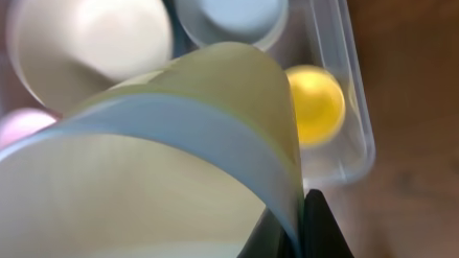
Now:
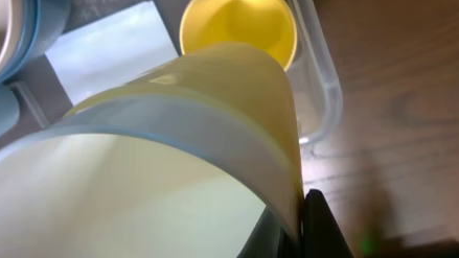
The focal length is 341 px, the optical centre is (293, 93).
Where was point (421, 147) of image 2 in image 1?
[421, 218]
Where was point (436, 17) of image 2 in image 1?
[436, 116]
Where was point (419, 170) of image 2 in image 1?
[418, 238]
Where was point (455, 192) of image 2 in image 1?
out of view
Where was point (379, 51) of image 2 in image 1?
[393, 135]
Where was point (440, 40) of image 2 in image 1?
[439, 133]
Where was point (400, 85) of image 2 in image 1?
[407, 163]
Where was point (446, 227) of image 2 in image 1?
out of view
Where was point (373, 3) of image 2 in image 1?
[392, 101]
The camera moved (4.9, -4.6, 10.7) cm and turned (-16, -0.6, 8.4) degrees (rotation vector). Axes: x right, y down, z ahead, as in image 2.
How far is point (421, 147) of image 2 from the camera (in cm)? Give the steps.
Match in image 1: (421, 218)
Lens distortion: small
Corrected for the turn = (421, 218) rotated by (16, 0.6, -8.4) degrees = (428, 99)
Parallax in y = 99 - 147 = -48 px
Pixels from centre = 99 - 93 = 6 px
Depth = (focal length * move down - pixels from centre * move ahead) / parallax = (341 * (-4.6) - 6 * 10.7) / (-48) = (-1568.6 - 64.2) / (-48) = -1632.8 / (-48) = 34.0 cm
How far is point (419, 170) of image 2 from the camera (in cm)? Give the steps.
Match in image 1: (418, 238)
Lens distortion: small
Corrected for the turn = (418, 238) rotated by (16, 0.6, -8.4) degrees = (426, 117)
Parallax in y = 117 - 170 = -53 px
Pixels from centre = 117 - 93 = 24 px
Depth = (focal length * move down - pixels from centre * move ahead) / parallax = (341 * (-4.6) - 24 * 10.7) / (-53) = (-1568.6 - 256.8) / (-53) = -1825.4 / (-53) = 34.4 cm
